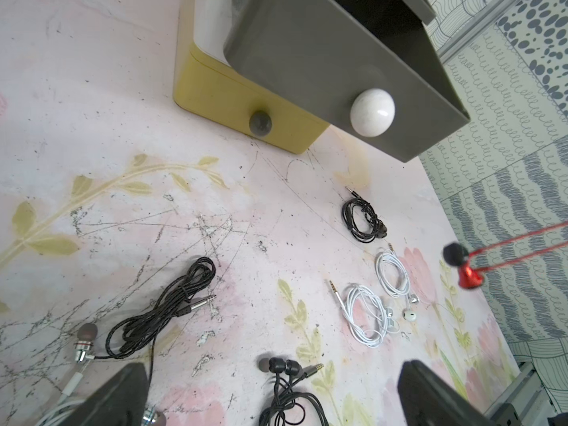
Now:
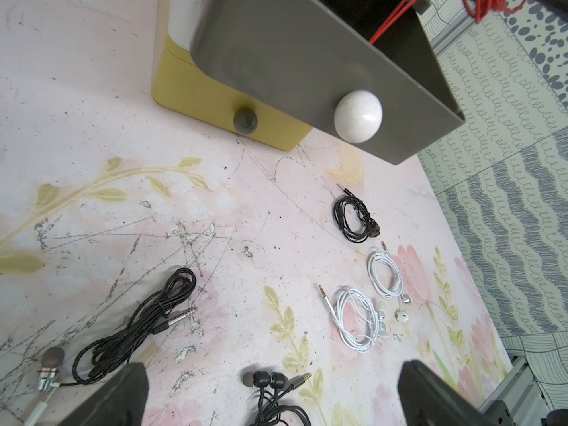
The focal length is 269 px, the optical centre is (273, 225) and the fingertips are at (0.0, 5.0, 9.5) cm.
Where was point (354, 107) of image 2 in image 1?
[369, 103]
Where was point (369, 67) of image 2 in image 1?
[382, 68]
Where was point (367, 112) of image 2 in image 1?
[381, 108]
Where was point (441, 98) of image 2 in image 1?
[448, 97]
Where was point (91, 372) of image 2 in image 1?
[122, 347]
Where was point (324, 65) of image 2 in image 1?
[343, 65]
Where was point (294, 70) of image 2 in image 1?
[316, 69]
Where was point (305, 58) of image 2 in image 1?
[326, 58]
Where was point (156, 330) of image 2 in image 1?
[180, 313]
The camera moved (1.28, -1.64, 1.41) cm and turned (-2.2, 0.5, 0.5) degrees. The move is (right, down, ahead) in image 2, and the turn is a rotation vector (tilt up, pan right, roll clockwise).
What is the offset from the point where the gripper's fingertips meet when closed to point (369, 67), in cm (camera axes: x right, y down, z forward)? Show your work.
In image 1: (382, 68)
Lens distortion: small, but non-square pixels can throw off triangulation
Depth ~ 15.3 cm
Right of the camera ~ 5.5 cm
Down from the camera ~ -8.4 cm
From the fingertips = (right, down, depth) - fingertips = (5.5, -8.4, 15.3) - (0.0, 5.0, 9.5) = (5.5, -13.4, 5.8) cm
Between the fingers? no
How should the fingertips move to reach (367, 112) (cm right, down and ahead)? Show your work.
In image 1: (381, 108)
Lens distortion: small
Without the rotation = (381, 108) rotated by (2.2, -0.5, -0.5) degrees = (379, 95)
Parallax in y = 95 - 112 = -17 px
Pixels from centre = 95 - 225 = -130 px
Depth = (focal length * move down - pixels from centre * move ahead) / parallax = (269 * (-1.64) - (-130) * 1.41) / (-17) = (-441.16 - (-183.3)) / (-17) = -257.86 / (-17) = 15.2 cm
Right of the camera ~ 5.4 cm
Down from the camera ~ -6.0 cm
From the fingertips = (right, down, depth) - fingertips = (5.4, -6.0, 15.2) - (0.0, 5.0, 9.5) = (5.4, -11.0, 5.7) cm
Between the fingers? no
